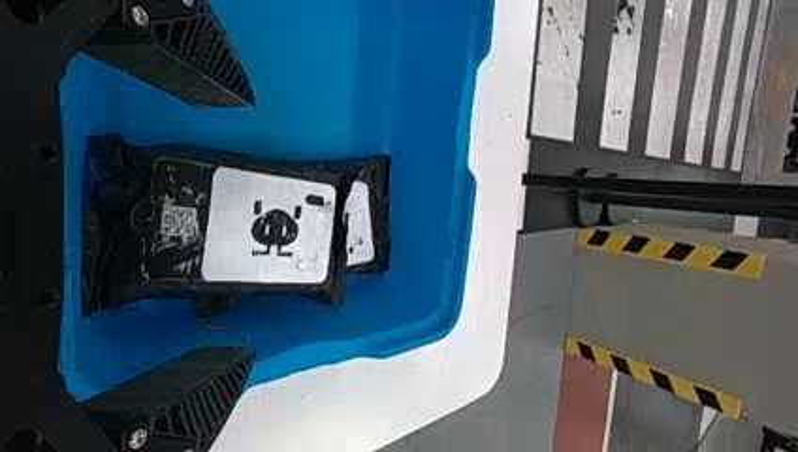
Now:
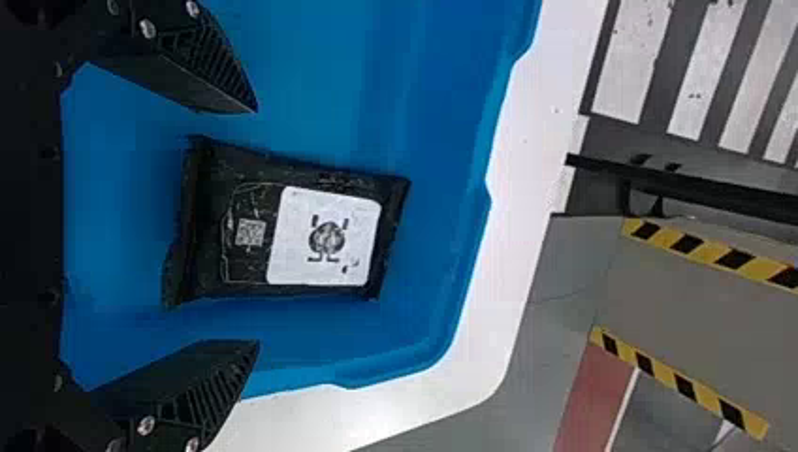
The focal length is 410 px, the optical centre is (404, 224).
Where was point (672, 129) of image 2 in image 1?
[603, 142]
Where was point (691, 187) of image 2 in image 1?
[630, 188]
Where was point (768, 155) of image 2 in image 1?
[687, 158]
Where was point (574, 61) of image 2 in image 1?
[519, 71]
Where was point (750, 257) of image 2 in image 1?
[691, 247]
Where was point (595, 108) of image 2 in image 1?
[534, 131]
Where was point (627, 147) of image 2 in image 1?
[568, 164]
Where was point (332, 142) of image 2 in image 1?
[333, 147]
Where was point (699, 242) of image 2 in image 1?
[646, 240]
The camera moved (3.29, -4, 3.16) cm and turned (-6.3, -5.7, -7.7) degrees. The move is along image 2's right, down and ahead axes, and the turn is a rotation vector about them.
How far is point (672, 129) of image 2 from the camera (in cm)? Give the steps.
In image 1: (603, 142)
Lens distortion: small
With the camera's turn undone = (603, 142) rotated by (6.3, 5.7, 7.7) degrees = (676, 121)
Shift in y = 121 − 129 = -8 px, too small to triangulate
Depth ≈ 208.6 cm
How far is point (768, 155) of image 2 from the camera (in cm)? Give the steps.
In image 1: (687, 158)
Lens distortion: small
With the camera's turn undone = (687, 158) rotated by (6.3, 5.7, 7.7) degrees = (769, 149)
Shift in y = 149 − 155 = -6 px, too small to triangulate
Depth ≈ 308.0 cm
